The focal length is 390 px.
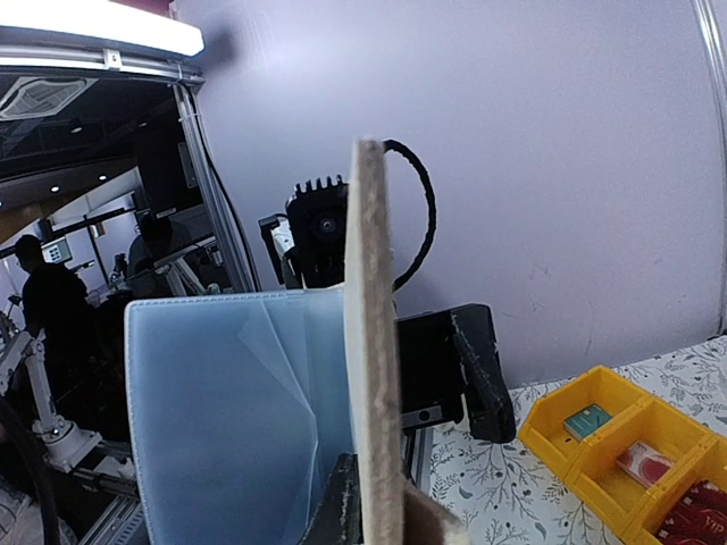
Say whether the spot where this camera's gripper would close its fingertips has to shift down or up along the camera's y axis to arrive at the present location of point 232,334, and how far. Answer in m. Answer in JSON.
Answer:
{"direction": "up", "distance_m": 0.034}

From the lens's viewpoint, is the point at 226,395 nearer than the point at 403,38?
Yes

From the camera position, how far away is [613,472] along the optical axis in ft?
1.35

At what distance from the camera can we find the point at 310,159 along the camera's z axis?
68.0 centimetres

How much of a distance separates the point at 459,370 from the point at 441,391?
1.5 centimetres

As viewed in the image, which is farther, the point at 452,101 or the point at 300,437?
the point at 452,101

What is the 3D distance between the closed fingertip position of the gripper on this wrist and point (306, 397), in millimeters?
28

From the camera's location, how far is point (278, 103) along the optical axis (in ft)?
2.15

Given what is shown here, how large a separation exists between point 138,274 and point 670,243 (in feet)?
3.88

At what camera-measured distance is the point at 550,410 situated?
51.9cm

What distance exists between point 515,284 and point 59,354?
2.82 m

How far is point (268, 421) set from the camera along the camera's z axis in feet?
0.35

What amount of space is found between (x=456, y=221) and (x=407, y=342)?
1.664 ft

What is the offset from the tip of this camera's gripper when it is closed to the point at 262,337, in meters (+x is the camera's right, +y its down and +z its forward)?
(-0.031, -0.033, 0.014)

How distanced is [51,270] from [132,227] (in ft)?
5.96

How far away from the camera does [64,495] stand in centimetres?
62.9

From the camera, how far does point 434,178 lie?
65.1cm

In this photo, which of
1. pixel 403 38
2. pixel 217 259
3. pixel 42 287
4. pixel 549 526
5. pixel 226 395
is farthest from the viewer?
pixel 42 287

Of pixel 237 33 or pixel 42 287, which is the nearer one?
pixel 237 33

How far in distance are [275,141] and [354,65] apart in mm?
202

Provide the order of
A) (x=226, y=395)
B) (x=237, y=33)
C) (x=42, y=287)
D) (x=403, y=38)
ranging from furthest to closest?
1. (x=42, y=287)
2. (x=237, y=33)
3. (x=403, y=38)
4. (x=226, y=395)

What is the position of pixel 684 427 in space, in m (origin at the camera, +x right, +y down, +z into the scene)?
(0.426, 0.209, 0.364)

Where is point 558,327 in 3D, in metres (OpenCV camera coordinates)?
(0.381, 0.112, 0.693)

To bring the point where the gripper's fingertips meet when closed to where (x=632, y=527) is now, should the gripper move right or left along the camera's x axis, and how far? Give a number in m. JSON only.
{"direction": "right", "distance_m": 0.299}

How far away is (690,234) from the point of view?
1.887 ft

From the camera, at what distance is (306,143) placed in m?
0.67

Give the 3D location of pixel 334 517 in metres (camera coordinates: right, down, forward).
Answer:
(-0.006, 0.047, 0.064)
